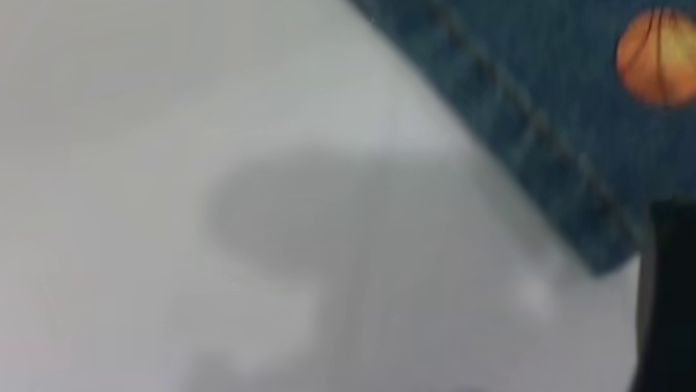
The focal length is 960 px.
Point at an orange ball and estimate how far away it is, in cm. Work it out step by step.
Position in the image: (665, 50)
Edges: (649, 102), (680, 12)
Size in pixels = √((680 - 649)² + (102 - 12)²) = 95 px
True size ≈ 2.9 cm
Distance from the camera = focal length × true size / size in pixels = 960 × 2.9 / 95 = 29.3 cm
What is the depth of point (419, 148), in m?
0.272
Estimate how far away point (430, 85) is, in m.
0.275
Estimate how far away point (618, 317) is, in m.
0.276
